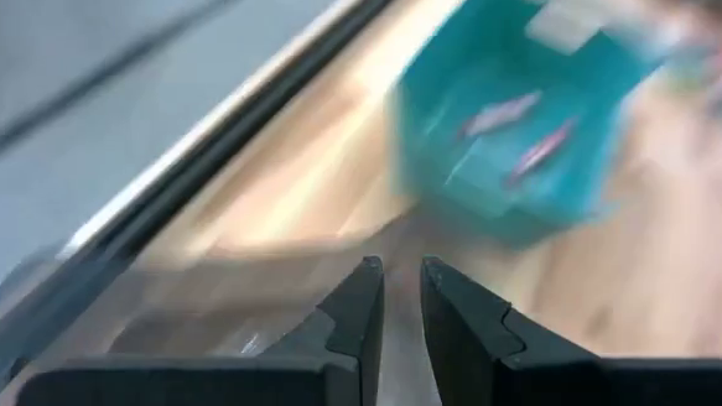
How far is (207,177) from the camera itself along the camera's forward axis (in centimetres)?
27.7

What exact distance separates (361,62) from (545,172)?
7.19 inches

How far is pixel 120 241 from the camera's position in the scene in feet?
0.769

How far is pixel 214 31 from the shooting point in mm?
1642

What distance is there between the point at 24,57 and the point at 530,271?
6.150ft

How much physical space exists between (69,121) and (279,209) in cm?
142.2

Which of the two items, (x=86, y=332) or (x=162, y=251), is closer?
(x=86, y=332)

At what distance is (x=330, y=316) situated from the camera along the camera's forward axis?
71mm

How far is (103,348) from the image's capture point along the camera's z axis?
0.220 m

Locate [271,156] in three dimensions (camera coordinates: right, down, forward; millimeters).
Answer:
(-66, -35, 300)

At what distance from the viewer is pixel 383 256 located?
268 mm

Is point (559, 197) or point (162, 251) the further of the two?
point (559, 197)

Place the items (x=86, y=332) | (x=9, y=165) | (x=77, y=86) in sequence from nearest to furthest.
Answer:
1. (x=86, y=332)
2. (x=9, y=165)
3. (x=77, y=86)

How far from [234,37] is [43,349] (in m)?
1.650

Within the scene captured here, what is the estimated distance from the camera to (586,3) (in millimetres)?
456

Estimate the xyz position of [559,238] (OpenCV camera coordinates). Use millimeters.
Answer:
(145, 26, 291)

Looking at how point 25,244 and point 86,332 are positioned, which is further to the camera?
point 25,244

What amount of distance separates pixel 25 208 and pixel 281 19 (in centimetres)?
117.5

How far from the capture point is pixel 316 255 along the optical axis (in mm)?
263

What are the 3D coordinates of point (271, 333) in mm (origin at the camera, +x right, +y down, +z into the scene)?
(-52, 76, 233)

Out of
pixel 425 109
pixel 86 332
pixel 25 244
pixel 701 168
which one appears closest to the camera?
pixel 86 332

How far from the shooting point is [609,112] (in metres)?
0.308

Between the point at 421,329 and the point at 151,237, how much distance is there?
6.97 inches
